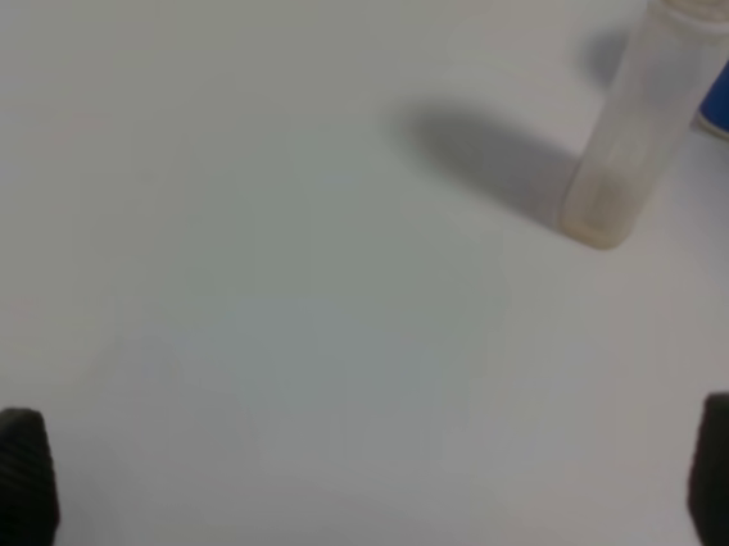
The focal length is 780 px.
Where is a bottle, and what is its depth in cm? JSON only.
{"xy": [632, 135], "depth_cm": 38.2}
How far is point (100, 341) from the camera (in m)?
0.383
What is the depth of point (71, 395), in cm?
36.3
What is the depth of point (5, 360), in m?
0.373
